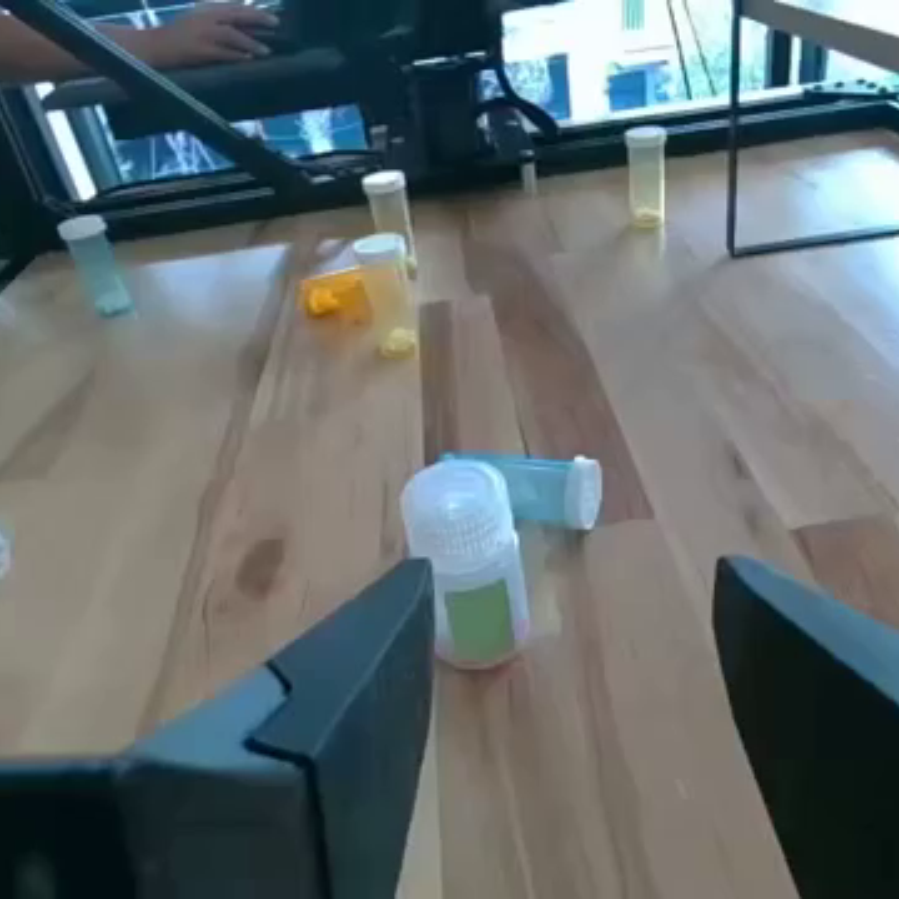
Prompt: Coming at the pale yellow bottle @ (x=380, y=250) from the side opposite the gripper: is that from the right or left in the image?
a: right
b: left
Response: b

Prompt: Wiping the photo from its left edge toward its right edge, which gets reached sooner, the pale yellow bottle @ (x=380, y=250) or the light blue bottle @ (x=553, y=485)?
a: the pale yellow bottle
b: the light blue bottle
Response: a

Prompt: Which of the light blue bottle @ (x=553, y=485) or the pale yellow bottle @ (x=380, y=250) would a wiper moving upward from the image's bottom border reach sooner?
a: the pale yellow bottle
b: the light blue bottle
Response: b

